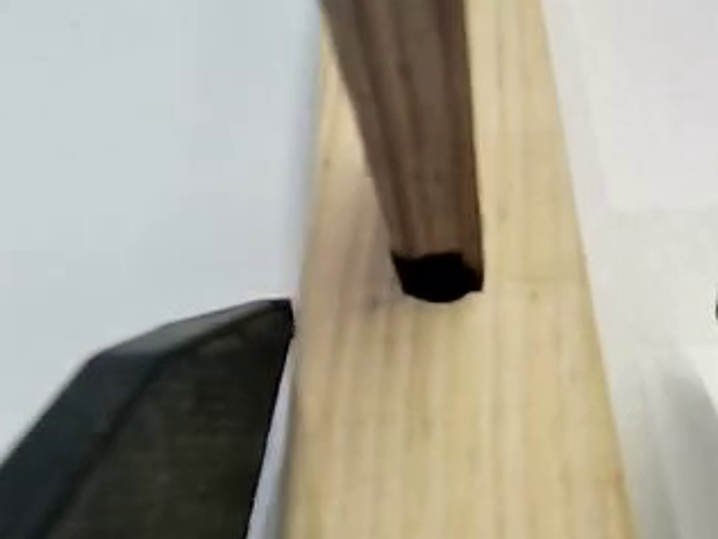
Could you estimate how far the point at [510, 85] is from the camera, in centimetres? About 11.3 cm
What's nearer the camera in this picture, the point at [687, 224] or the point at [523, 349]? The point at [523, 349]
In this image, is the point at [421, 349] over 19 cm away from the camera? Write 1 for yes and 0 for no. 0
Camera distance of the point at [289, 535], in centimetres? About 8.2 cm
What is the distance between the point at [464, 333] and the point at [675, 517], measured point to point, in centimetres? About 4.3 cm
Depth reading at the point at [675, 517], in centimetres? About 9.5 cm
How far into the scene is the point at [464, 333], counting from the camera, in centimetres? About 8.9 cm
